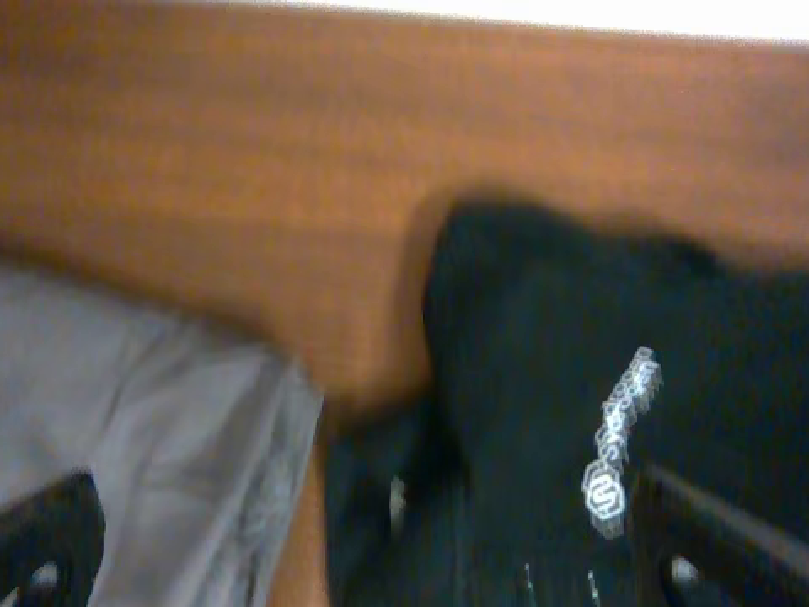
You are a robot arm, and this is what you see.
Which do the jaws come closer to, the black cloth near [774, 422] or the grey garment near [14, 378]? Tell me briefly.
The nearer one: the grey garment.
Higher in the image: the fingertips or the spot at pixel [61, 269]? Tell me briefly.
The spot at pixel [61, 269] is higher in the image.
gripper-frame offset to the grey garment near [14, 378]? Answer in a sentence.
Move 18.4 cm to the left, 8.6 cm down and 16.5 cm forward.
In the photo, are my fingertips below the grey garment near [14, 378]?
Yes.
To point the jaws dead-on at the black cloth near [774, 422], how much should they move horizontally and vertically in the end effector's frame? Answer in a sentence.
The alignment correction needed for the black cloth near [774, 422] in the end effector's frame is 23.4 cm to the right and 12.6 cm down.
